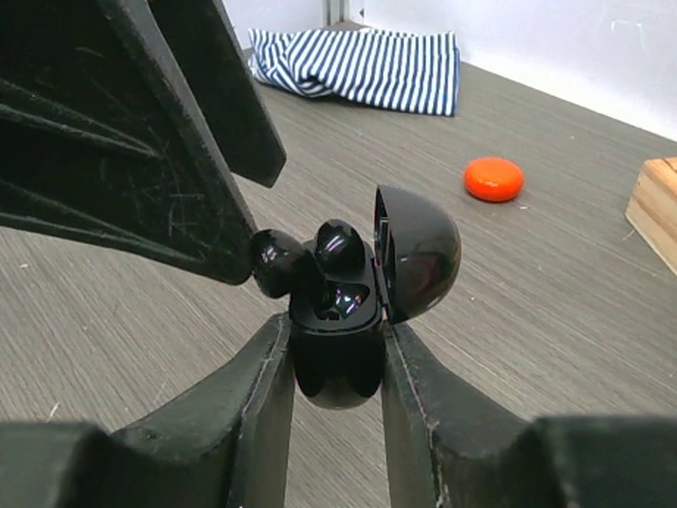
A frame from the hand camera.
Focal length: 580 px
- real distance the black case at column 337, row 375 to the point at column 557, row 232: 370 millimeters
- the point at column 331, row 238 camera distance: 140 millimeters
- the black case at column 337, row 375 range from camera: 121 millimeters
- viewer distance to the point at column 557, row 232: 447 millimeters
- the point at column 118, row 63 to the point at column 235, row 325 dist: 276 millimeters
